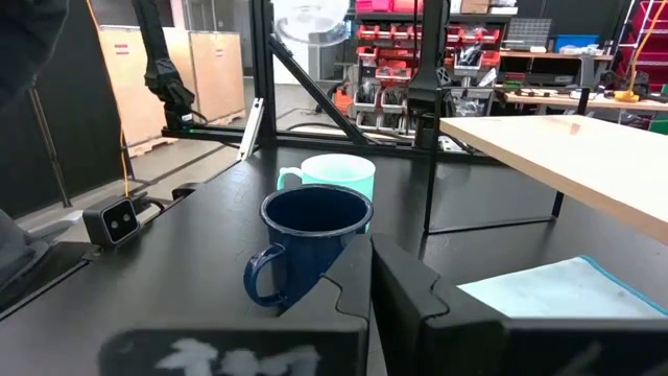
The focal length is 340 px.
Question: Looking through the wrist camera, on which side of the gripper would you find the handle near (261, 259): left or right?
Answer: left

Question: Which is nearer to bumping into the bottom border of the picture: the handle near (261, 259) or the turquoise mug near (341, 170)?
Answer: the handle

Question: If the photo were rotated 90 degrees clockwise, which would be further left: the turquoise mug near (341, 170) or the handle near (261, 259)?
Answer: the handle

